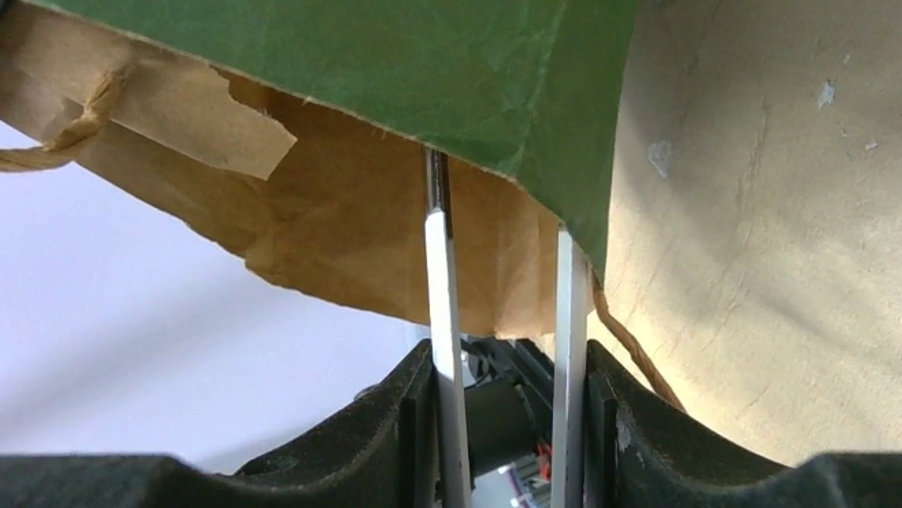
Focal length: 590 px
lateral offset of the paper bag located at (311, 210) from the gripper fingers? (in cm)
Probably 6.0 cm left.

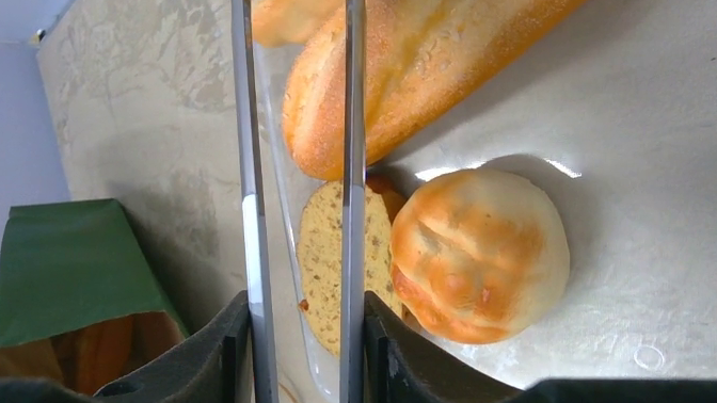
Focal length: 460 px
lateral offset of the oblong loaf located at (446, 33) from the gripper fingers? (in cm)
Probably 5.0 cm right.

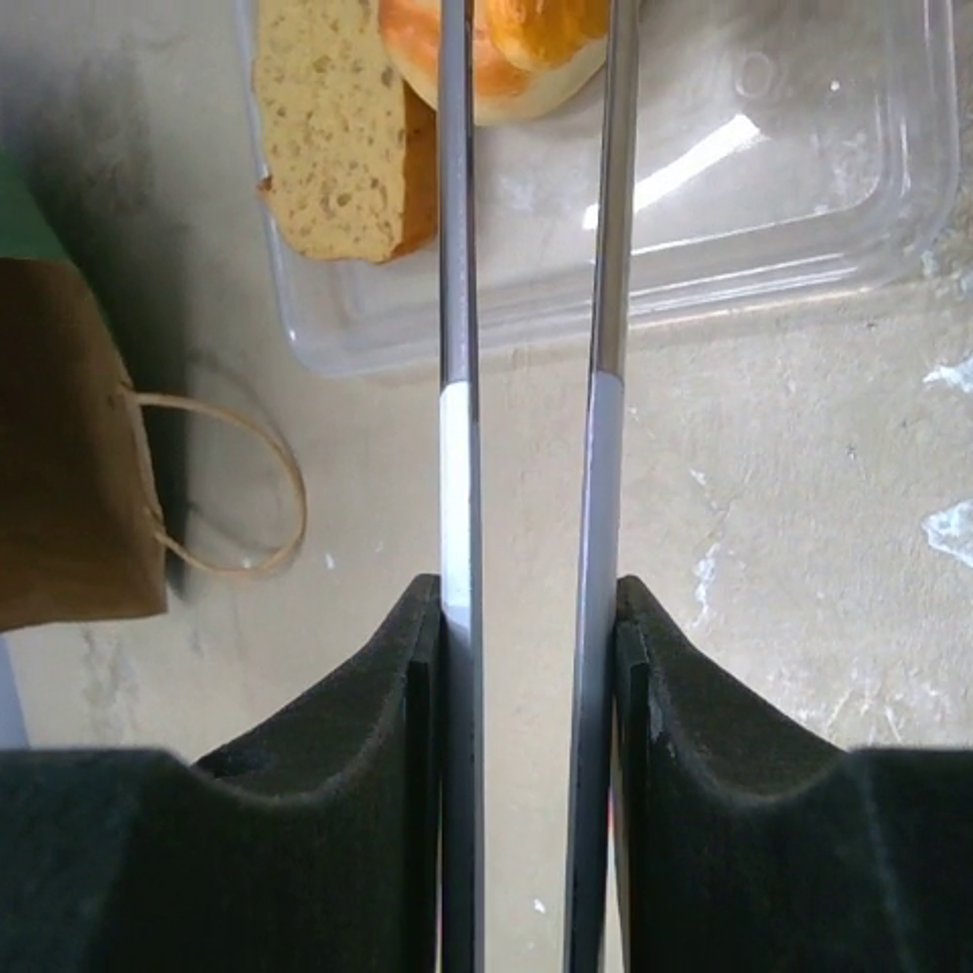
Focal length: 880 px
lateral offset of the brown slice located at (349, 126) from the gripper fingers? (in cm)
Probably 6.0 cm left.

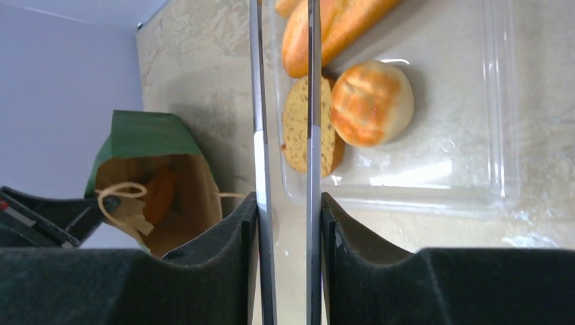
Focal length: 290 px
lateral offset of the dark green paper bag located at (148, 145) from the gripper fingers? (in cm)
Probably 19.3 cm left.

